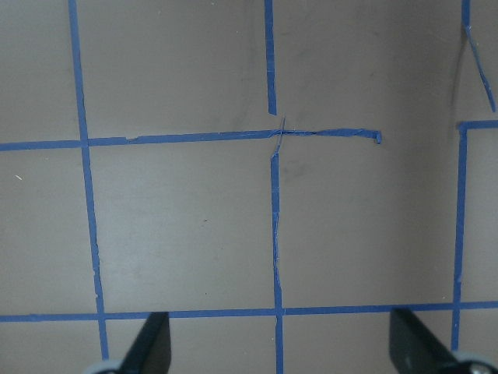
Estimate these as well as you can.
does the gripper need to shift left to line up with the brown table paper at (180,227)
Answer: Yes.
